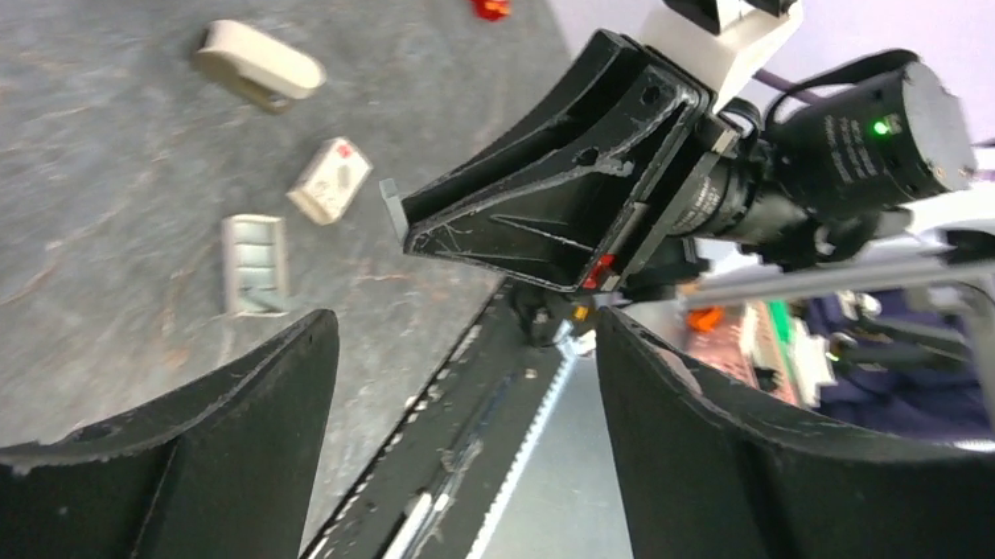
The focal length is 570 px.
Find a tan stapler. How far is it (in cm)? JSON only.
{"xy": [241, 57], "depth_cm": 31.8}
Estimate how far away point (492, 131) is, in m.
0.563
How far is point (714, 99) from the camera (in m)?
0.219
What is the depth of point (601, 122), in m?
0.224
